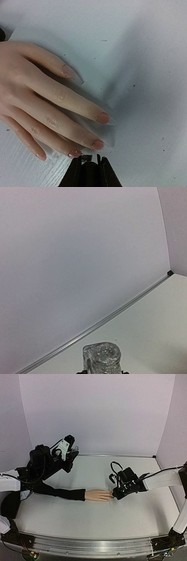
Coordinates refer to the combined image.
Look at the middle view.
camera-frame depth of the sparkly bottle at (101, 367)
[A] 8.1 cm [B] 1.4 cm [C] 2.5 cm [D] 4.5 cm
[A]
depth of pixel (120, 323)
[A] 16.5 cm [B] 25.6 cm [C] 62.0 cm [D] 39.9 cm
[C]
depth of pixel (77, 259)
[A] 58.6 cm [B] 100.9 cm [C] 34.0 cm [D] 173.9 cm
[A]
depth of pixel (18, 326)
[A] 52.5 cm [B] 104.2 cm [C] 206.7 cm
[A]
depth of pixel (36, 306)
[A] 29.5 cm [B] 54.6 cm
[B]
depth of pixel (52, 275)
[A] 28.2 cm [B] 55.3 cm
[B]
